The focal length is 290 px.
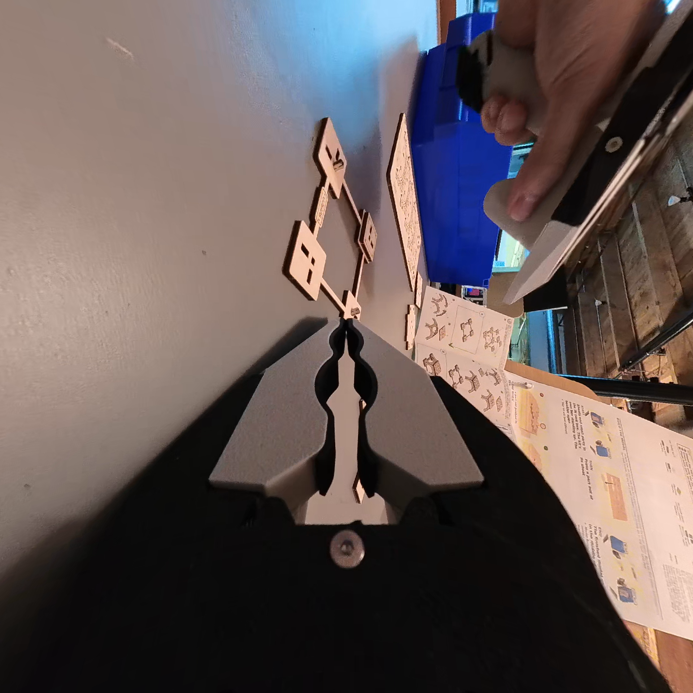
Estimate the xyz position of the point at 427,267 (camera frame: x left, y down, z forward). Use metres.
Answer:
(-0.143, -0.140, 0.515)

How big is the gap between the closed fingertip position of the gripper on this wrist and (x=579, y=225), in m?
0.134

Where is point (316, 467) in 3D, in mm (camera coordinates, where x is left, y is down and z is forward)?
(7, 30, 71)

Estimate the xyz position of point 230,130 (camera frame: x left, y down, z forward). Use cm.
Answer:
(3.4, -6.4, 8.6)

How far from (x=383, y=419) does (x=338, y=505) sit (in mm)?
133

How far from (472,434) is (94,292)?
0.090 m

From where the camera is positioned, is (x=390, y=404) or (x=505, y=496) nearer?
(x=505, y=496)

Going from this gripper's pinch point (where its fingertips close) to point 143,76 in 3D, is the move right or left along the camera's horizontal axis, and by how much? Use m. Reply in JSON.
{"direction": "left", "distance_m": 0.044}

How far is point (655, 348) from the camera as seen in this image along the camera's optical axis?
11.863 feet

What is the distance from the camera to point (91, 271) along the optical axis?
56 millimetres

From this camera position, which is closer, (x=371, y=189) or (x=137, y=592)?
(x=137, y=592)

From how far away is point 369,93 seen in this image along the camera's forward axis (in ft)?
0.632

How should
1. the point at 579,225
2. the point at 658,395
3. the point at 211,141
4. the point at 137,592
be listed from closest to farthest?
the point at 137,592 → the point at 211,141 → the point at 579,225 → the point at 658,395

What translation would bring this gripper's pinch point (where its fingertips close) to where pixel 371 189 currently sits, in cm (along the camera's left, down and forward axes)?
(-1.8, -9.9, 5.6)

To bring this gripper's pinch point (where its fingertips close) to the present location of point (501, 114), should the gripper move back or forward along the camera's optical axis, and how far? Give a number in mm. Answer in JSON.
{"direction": "forward", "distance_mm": 20}

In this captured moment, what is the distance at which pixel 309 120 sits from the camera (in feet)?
0.415

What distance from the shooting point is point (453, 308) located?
1.494ft

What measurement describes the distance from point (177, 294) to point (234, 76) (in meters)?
0.069

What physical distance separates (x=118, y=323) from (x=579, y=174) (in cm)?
20.0

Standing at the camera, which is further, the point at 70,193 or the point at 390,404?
the point at 390,404

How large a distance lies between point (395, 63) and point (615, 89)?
186 millimetres

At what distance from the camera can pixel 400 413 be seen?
0.081 metres

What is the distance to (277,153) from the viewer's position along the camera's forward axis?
10.7 cm

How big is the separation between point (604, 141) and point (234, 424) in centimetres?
19.4

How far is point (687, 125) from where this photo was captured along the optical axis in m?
3.592

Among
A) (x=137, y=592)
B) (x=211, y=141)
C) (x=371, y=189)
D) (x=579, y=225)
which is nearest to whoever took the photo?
(x=137, y=592)

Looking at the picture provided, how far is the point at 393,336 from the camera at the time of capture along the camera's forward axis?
0.979 ft
